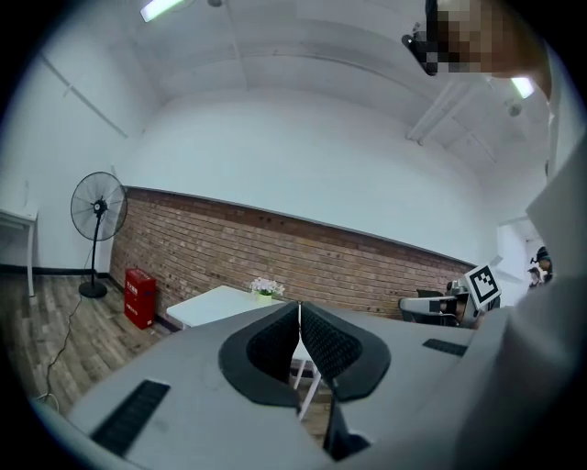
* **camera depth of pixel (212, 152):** 114.0 cm
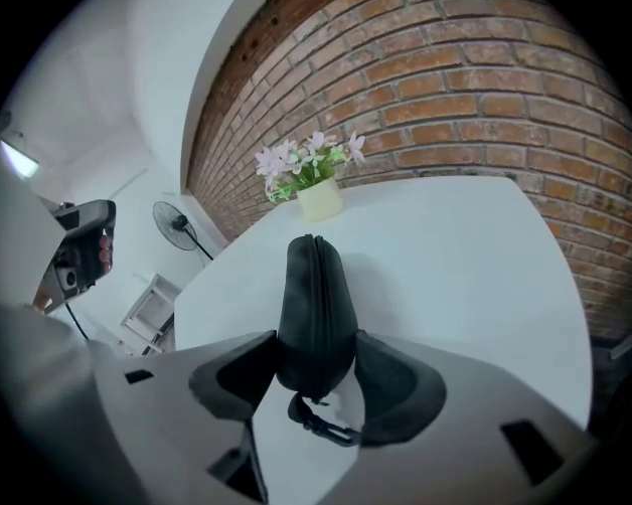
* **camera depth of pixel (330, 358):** 8.7 cm
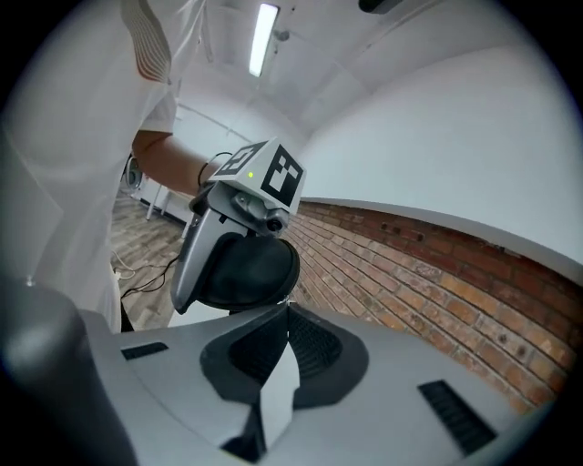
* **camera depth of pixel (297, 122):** 244.2 cm
